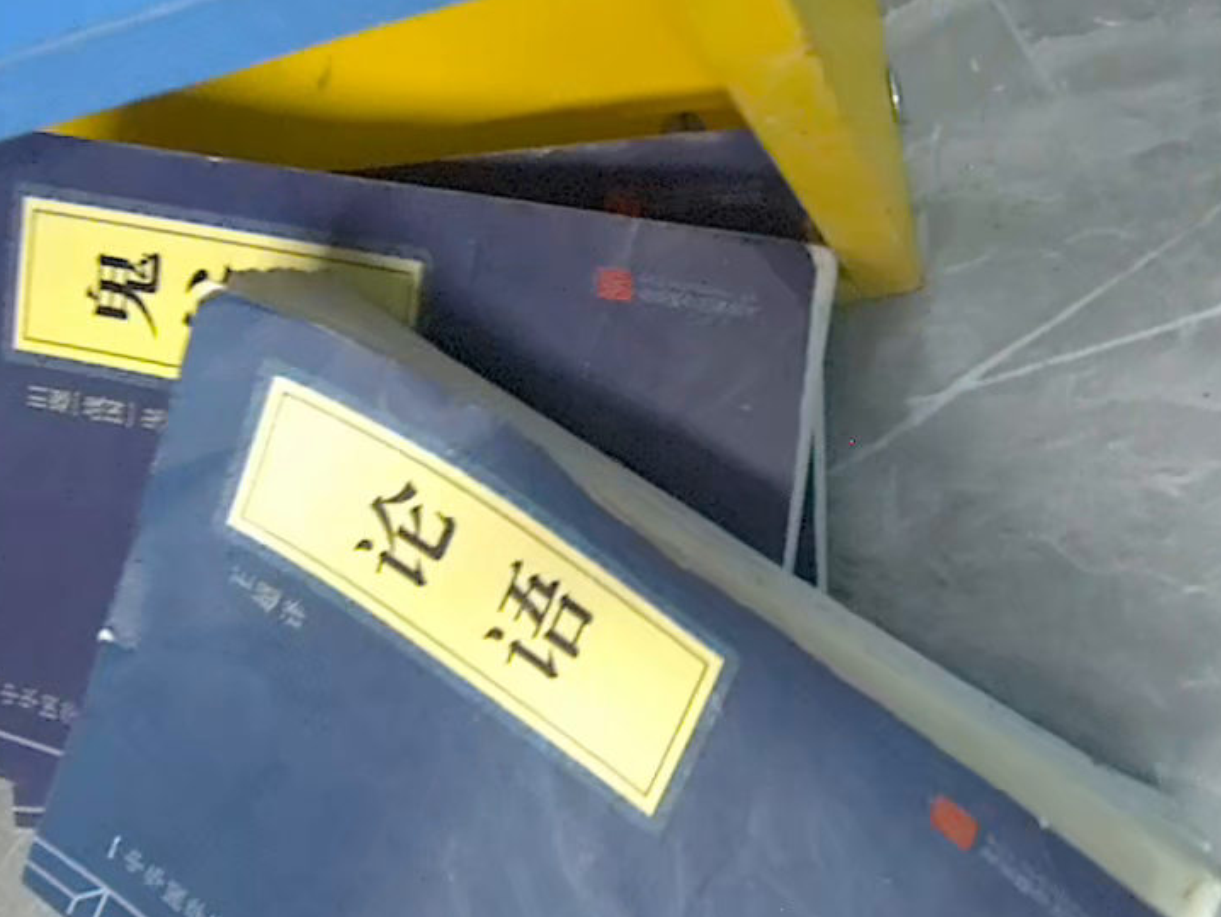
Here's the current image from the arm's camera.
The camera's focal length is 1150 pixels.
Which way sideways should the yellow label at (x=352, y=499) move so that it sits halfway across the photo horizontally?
right
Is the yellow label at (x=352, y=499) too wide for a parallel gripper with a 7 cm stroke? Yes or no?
no
